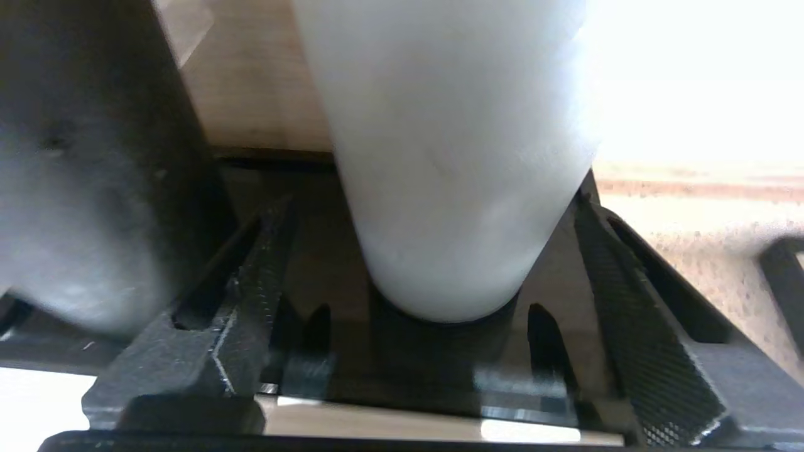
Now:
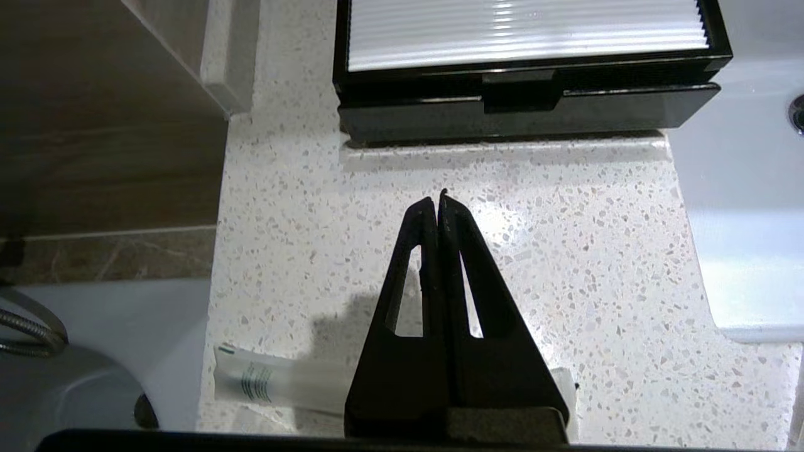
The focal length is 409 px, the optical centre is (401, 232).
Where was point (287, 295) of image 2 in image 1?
out of view
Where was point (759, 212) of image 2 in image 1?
out of view
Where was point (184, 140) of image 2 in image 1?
out of view
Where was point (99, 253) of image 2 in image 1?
out of view
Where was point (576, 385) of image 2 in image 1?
out of view
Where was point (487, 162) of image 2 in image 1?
out of view
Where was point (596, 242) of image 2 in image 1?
out of view
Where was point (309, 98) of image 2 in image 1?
out of view
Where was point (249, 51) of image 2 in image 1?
out of view
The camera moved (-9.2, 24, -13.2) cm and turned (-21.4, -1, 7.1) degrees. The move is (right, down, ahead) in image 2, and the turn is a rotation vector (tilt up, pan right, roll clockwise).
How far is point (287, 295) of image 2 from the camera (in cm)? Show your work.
Same point in image 1: out of view, so can't triangulate
Estimated depth ≈ 27.3 cm
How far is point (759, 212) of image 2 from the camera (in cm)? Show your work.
Same point in image 1: out of view, so can't triangulate
Estimated depth ≈ 39.7 cm
